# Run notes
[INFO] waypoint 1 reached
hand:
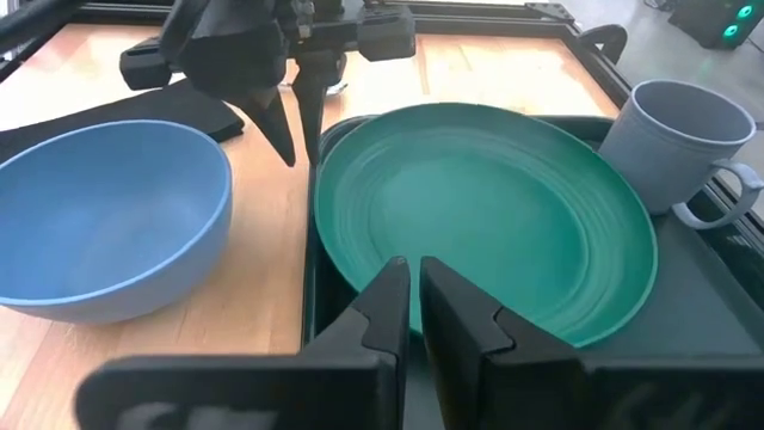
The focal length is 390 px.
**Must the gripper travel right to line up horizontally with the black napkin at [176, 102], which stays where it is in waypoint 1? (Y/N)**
N

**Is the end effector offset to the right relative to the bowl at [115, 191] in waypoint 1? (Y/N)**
Y

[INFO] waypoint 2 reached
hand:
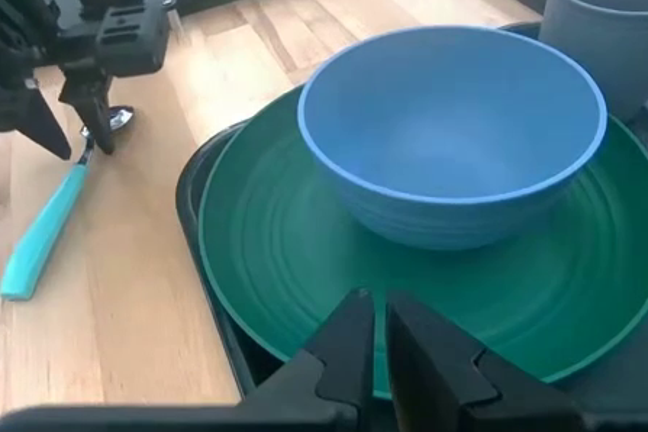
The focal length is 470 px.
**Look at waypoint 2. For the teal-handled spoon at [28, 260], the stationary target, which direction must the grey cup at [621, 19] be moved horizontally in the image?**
left

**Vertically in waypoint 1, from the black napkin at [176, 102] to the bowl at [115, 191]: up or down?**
down

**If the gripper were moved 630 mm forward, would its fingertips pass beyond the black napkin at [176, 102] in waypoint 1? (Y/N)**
Y

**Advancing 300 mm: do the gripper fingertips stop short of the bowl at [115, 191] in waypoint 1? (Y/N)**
N

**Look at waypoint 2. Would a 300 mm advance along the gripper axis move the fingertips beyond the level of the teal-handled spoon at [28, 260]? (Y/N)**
Y

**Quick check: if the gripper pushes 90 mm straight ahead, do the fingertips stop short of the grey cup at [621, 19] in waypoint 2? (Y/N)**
Y

